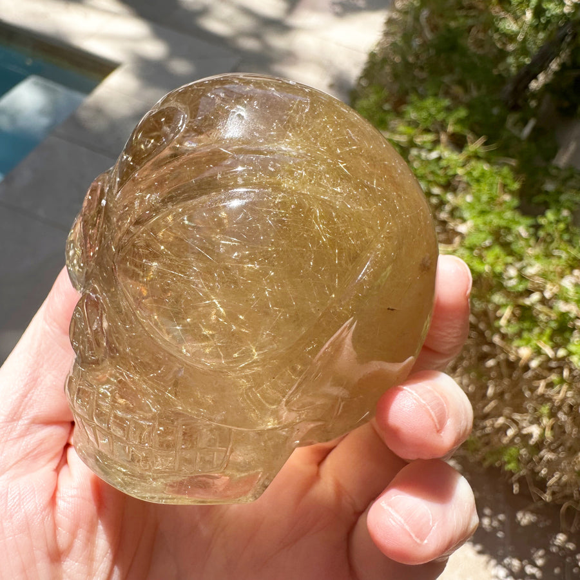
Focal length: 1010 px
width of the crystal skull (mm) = 63
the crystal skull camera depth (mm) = 165
